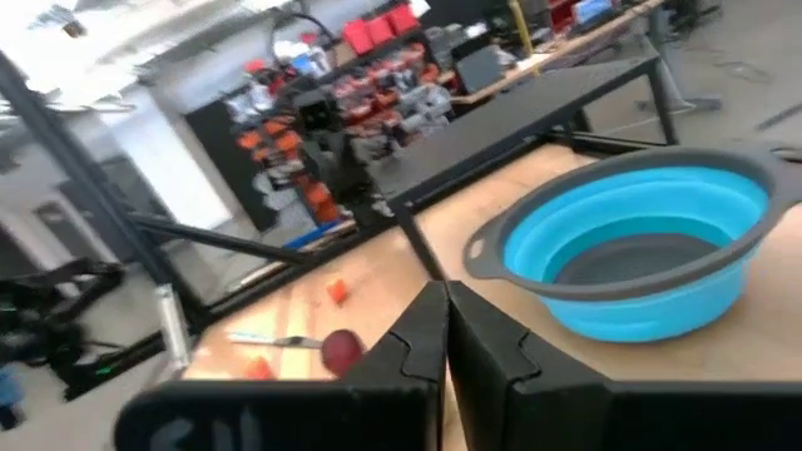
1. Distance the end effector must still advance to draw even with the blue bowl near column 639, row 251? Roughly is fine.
Roughly 24cm ahead of the tips.
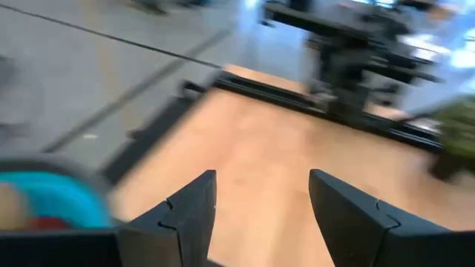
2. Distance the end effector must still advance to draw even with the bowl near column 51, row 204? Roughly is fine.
Roughly 8cm ahead of the tips.
